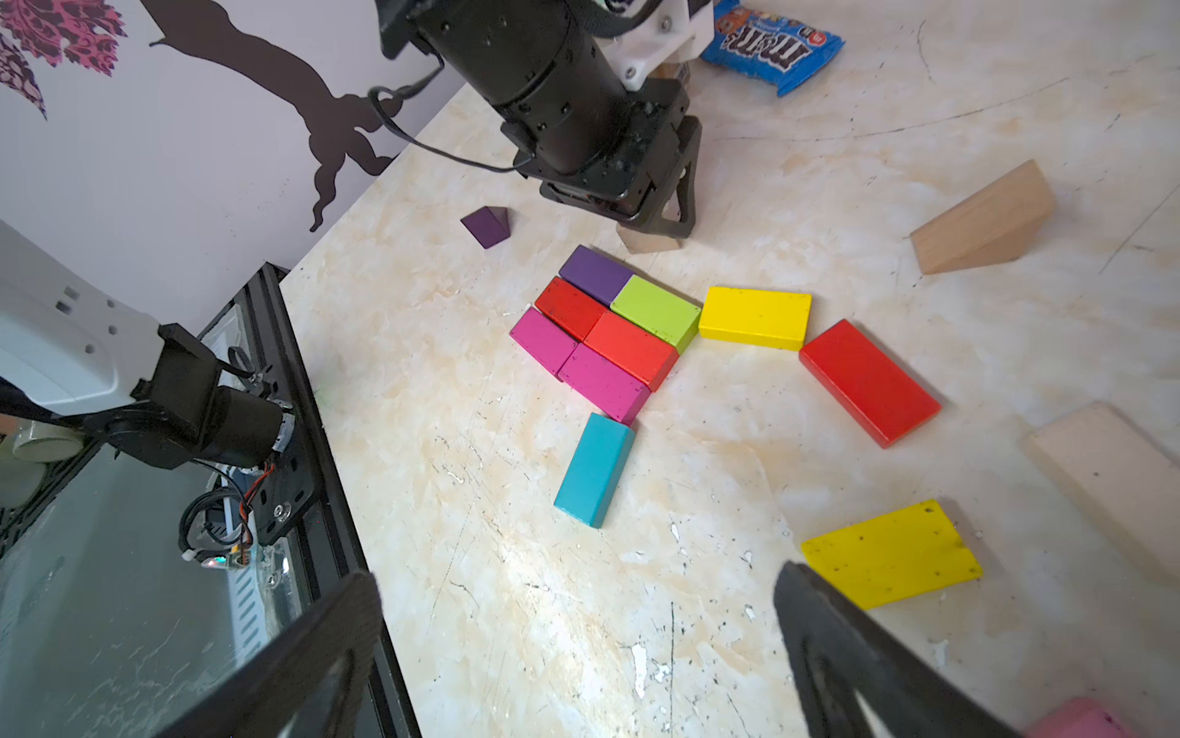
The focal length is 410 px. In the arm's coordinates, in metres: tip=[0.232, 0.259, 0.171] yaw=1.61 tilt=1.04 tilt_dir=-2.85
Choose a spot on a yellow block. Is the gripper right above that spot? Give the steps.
Yellow block: pixel (754, 317)
Where the gripper would land: (695, 604)
Error right in the image ~ 0.060 m
Error up in the image ~ 0.145 m
Image right, in the arm's axes = (cos(yaw), sin(yaw)) = (cos(1.61), sin(1.61)) = (-0.039, 0.999)
Image up, in the arm's axes = (-sin(yaw), cos(yaw)) = (-0.999, -0.039)
Move = error right * image right + error up * image up = 0.060 * (-0.039, 0.999) + 0.145 * (-0.999, -0.039) = (-0.147, 0.054) m
Target = tip + move = (0.232, 0.259) + (-0.147, 0.054) = (0.085, 0.313) m
Length of the move = sqrt((-0.147)**2 + 0.054**2) = 0.157 m
Lined up (within 0.02 m)? 0.157 >= 0.02, so no
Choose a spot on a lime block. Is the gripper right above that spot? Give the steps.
Lime block: pixel (656, 312)
Where the gripper would land: (695, 604)
Error right in the image ~ -0.001 m
Error up in the image ~ 0.164 m
Image right, in the arm's axes = (cos(yaw), sin(yaw)) = (cos(1.61), sin(1.61)) = (-0.039, 0.999)
Image up, in the arm's axes = (-sin(yaw), cos(yaw)) = (-0.999, -0.039)
Move = error right * image right + error up * image up = -0.001 * (-0.039, 0.999) + 0.164 * (-0.999, -0.039) = (-0.164, -0.007) m
Target = tip + move = (0.232, 0.259) + (-0.164, -0.007) = (0.068, 0.252) m
Length of the move = sqrt((-0.164)**2 + (-0.007)**2) = 0.164 m
Lined up (within 0.02 m)? 0.164 >= 0.02, so no
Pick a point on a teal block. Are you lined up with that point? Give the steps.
Teal block: pixel (593, 470)
Where the gripper would land: (695, 604)
Error right in the image ~ -0.050 m
Error up in the image ~ 0.069 m
Image right, in the arm's axes = (cos(yaw), sin(yaw)) = (cos(1.61), sin(1.61)) = (-0.039, 0.999)
Image up, in the arm's axes = (-sin(yaw), cos(yaw)) = (-0.999, -0.039)
Move = error right * image right + error up * image up = -0.050 * (-0.039, 0.999) + 0.069 * (-0.999, -0.039) = (-0.067, -0.053) m
Target = tip + move = (0.232, 0.259) + (-0.067, -0.053) = (0.165, 0.206) m
Length of the move = sqrt((-0.067)**2 + (-0.053)**2) = 0.085 m
Lined up (within 0.02 m)? 0.085 >= 0.02, so no
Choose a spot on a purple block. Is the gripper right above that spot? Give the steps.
Purple block: pixel (596, 274)
Where the gripper would land: (695, 604)
Error right in the image ~ -0.043 m
Error up in the image ~ 0.209 m
Image right, in the arm's axes = (cos(yaw), sin(yaw)) = (cos(1.61), sin(1.61)) = (-0.039, 0.999)
Image up, in the arm's axes = (-sin(yaw), cos(yaw)) = (-0.999, -0.039)
Move = error right * image right + error up * image up = -0.043 * (-0.039, 0.999) + 0.209 * (-0.999, -0.039) = (-0.207, -0.051) m
Target = tip + move = (0.232, 0.259) + (-0.207, -0.051) = (0.025, 0.208) m
Length of the move = sqrt((-0.207)**2 + (-0.051)**2) = 0.213 m
Lined up (within 0.02 m)? 0.213 >= 0.02, so no
